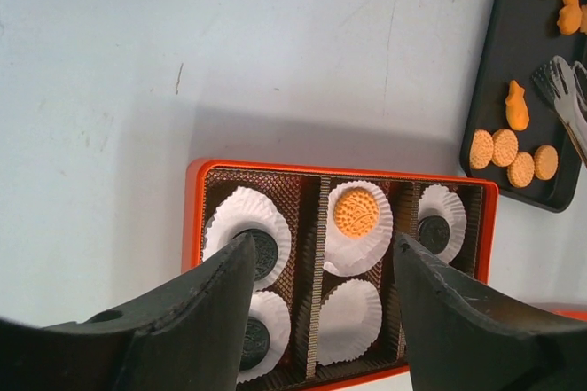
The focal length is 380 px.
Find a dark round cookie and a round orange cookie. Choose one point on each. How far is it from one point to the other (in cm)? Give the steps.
Dark round cookie: at (255, 345), depth: about 34.4 cm
Round orange cookie: at (355, 209), depth: about 38.1 cm
Offset in the image plane: about 15.3 cm
Depth offset = 38.1 - 34.4 = 3.7 cm
Total distance = sqrt(offset in the image plane^2 + depth offset^2) = sqrt(15.3^2 + 3.7^2) = 15.7 cm
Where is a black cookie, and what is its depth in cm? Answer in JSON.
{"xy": [266, 247], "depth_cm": 33.9}
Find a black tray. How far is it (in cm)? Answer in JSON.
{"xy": [525, 39], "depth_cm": 50.2}
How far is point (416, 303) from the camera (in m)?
0.108
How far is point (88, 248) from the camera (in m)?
0.288
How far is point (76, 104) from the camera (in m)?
0.275
